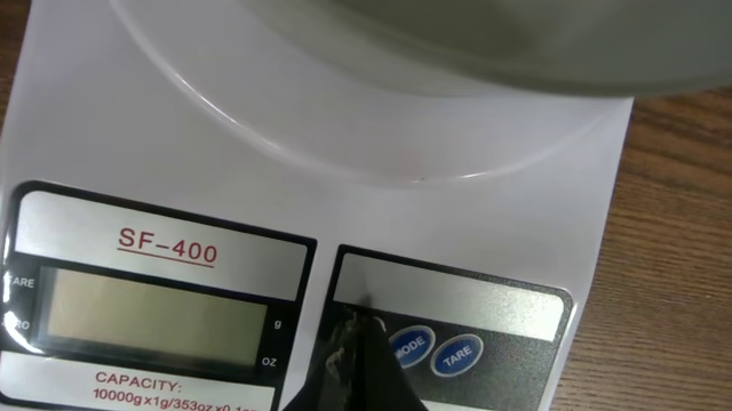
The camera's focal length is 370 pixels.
Query: What is the depth value of the scale @ (309, 171)?
1. 0.027m 2. 0.049m 3. 0.015m 4. 0.091m
Result: 4
Query: What is the depth value of the display @ (150, 314)?
1. 0.136m 2. 0.091m 3. 0.061m 4. 0.040m
Result: 2
Query: What is the depth value of the point at (563, 291)?
1. 0.105m 2. 0.051m 3. 0.025m
Result: 1
Query: What is the depth value of the point at (204, 249)?
1. 0.170m 2. 0.048m 3. 0.322m 4. 0.090m
Result: 4
Query: What is the depth value of the point at (68, 322)?
1. 0.050m 2. 0.088m
Result: 2
Query: What is the depth value of the point at (221, 65)?
1. 0.041m 2. 0.059m 3. 0.028m 4. 0.086m
Result: 4
